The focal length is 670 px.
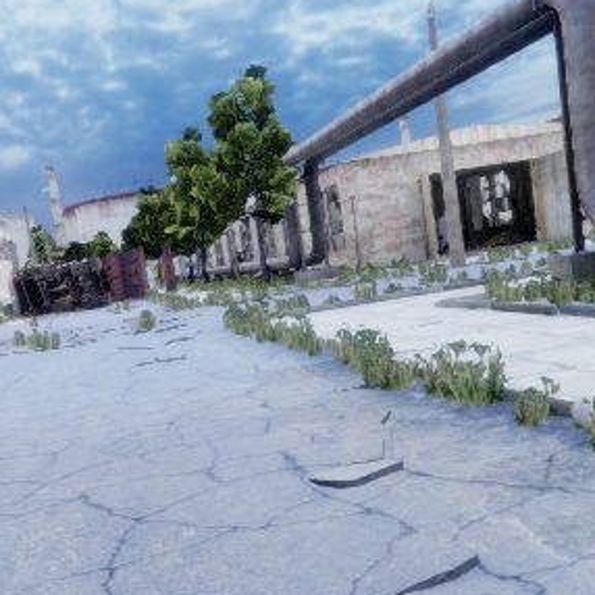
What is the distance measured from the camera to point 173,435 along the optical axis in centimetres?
540

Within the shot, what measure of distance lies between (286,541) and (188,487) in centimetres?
110

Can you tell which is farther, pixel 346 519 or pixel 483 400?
pixel 483 400

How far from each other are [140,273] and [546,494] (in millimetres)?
39262

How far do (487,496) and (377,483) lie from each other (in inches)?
23.1

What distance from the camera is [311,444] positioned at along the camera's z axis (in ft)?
15.5

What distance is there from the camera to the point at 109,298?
118 feet

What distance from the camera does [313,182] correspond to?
2863 centimetres

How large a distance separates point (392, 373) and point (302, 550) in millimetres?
3309

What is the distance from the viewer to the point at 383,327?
1074 centimetres

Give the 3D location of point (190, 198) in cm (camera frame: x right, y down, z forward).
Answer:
(-702, -624, 4234)

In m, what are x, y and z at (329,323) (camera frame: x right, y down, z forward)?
(0.49, 0.50, 12.45)

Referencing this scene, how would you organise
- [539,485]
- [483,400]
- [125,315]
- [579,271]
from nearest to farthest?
[539,485] < [483,400] < [579,271] < [125,315]

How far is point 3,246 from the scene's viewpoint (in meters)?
69.5

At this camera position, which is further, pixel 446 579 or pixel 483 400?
pixel 483 400

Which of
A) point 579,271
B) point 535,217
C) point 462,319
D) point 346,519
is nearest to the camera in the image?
point 346,519

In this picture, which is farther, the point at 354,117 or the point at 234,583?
the point at 354,117

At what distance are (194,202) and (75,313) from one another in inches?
437

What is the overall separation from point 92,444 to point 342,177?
2688 centimetres

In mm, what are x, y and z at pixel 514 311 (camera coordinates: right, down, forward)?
(3060, 239, 10628)

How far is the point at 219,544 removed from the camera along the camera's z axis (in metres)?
3.18

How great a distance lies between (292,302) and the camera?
15111 mm

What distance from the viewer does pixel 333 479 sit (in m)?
3.77
